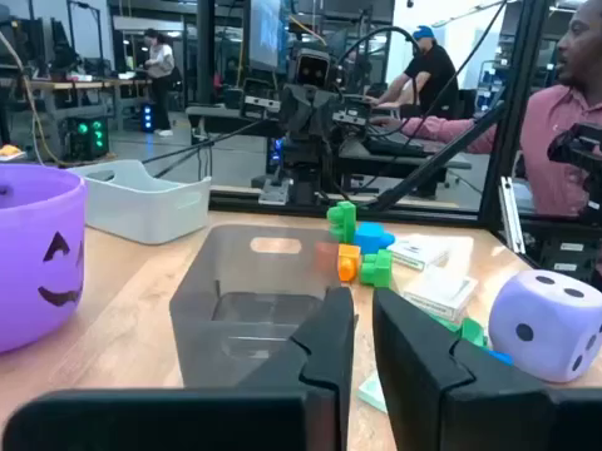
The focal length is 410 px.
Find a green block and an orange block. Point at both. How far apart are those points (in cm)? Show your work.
Green block: at (375, 268), depth ≈ 50.3 cm
Orange block: at (348, 262), depth ≈ 50.8 cm
Difference across the image ≈ 3.5 cm
Depth difference = 50.8 - 50.3 = 0.5 cm
Total distance = sqrt(difference across the image^2 + depth difference^2) = sqrt(3.5^2 + 0.5^2) = 3.5 cm
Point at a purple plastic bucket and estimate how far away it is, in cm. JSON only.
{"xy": [19, 300], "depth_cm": 32.0}
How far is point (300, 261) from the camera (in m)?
0.469
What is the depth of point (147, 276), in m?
0.496
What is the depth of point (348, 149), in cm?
110.5
